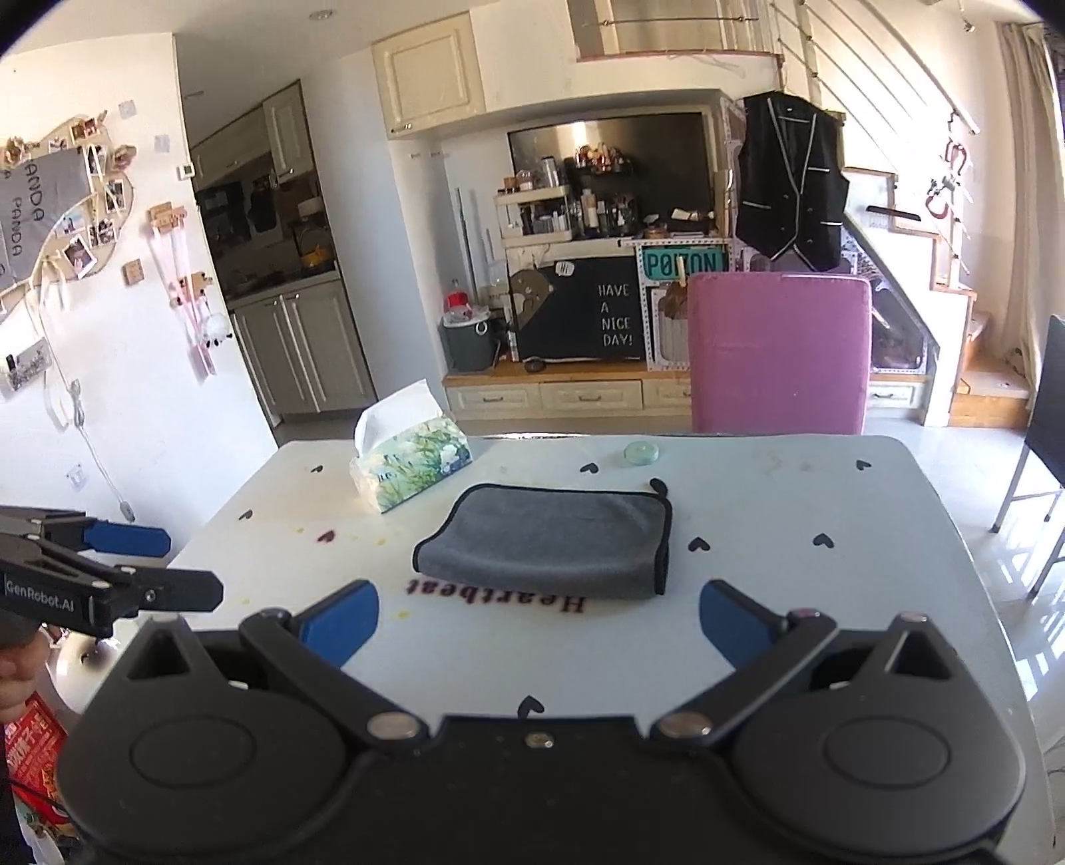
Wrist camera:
- Is the measured width of the tissue box located at column 405, row 464 above 10in? Write 1 for yes and 0 for no.
- 0
- Considering the location of the tissue box located at column 405, row 464, what displacement along the camera's left/right, up/down and forward/back would the grey towel located at column 512, row 539 need to reach it? Report lengths in inches. A rough figure will do.
- 6in left, 4in up and 4in forward.
